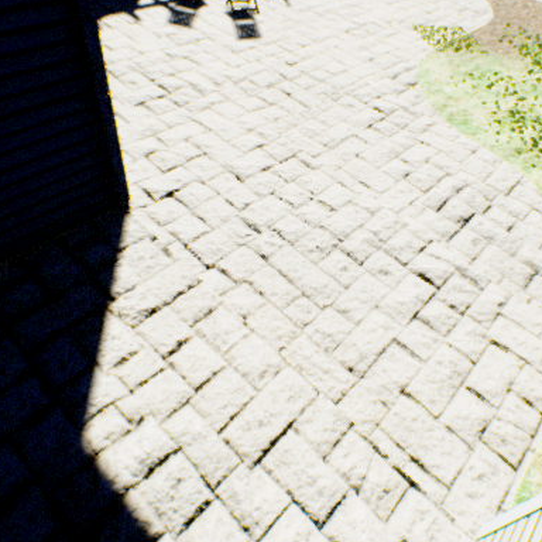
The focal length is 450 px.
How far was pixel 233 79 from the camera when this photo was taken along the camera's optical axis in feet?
24.5

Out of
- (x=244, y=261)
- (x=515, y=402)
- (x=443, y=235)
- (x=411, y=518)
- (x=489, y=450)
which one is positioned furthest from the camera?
(x=443, y=235)

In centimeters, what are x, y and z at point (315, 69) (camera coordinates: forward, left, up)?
(796, -83, 375)

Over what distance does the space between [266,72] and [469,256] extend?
189 inches

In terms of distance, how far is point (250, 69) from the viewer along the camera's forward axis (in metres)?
7.73

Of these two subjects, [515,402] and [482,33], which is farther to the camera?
[482,33]

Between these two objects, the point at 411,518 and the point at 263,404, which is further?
the point at 263,404

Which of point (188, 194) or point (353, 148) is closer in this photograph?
point (188, 194)

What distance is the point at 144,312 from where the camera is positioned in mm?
4652

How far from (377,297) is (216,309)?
1.73 m

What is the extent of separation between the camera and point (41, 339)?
4421 mm

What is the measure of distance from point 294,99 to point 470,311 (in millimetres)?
4467

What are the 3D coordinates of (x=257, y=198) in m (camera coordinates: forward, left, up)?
(5.75, 0.15, 0.95)

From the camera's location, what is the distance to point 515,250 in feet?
18.2

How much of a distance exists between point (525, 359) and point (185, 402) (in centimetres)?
342

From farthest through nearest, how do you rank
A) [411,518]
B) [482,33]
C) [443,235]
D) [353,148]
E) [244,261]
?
[482,33] > [353,148] > [443,235] > [244,261] > [411,518]

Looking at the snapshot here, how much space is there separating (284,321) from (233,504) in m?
1.64

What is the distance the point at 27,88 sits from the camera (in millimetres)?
3876

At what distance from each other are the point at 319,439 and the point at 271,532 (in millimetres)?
758

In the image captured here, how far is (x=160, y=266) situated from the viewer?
500 cm

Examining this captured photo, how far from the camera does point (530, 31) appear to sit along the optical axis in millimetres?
10178

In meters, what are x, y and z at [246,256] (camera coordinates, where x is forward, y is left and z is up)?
(5.17, 0.25, 0.19)

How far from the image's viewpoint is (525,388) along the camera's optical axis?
4398 millimetres
